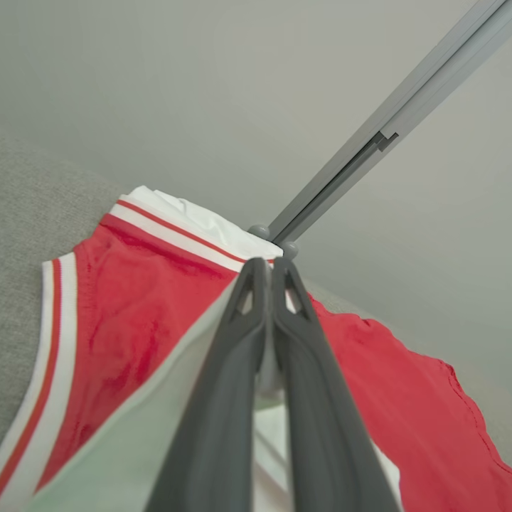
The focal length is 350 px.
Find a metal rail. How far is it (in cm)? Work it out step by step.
Position in the image: (392, 128)
Endpoints: (385, 100), (413, 129)
Size in pixels = sqrt((413 - 385)^2 + (129 - 100)^2) = 40 px
True size ≈ 6.4 cm
Depth = focal length * true size / size in pixels = 350 * 6.4 / 40 = 56.0 cm
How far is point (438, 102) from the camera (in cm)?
51.6
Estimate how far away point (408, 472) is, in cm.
24.0
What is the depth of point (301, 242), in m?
0.674
